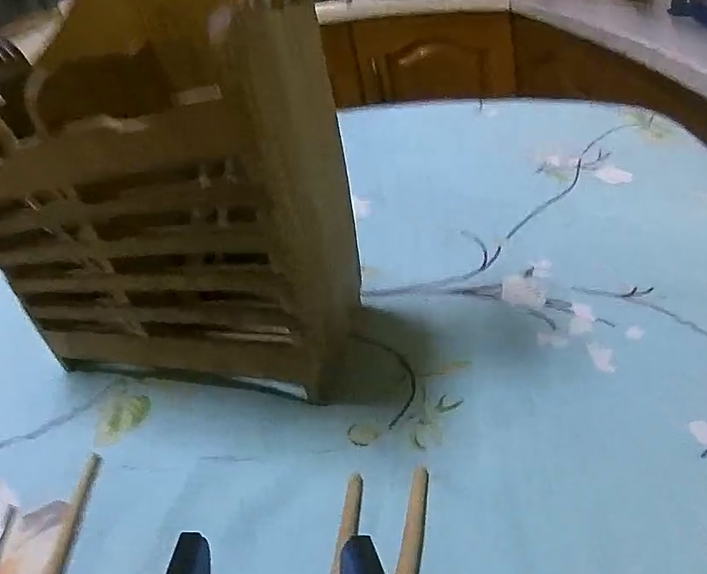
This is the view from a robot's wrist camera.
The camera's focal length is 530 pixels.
Operator: From this vantage point, how far off is the spot at (48, 565)? Use cm. Tell me briefly.
Robot: Depth: 14.2 centimetres.
Operator: Depth of the spot at (698, 343) from the viewer? Use cm. Tell me briefly.
Robot: About 19.2 centimetres.
Operator: Is it the spot at (202, 432) or the spot at (208, 115) that's farther from the camera? Tell me briefly.
Robot: The spot at (202, 432) is farther.
Operator: How far from the camera would you say the spot at (614, 517) is? Use cm. Tell me briefly.
Robot: It's about 13.7 centimetres away.
Operator: Please tell me the depth of the spot at (315, 132) as seen from the camera. Use cm. Tell me briefly.
Robot: That's 17.0 centimetres.
Operator: Tell me the distance between the camera and the spot at (233, 260). Use cm. Tell me briefly.
Robot: 16.9 centimetres, roughly.
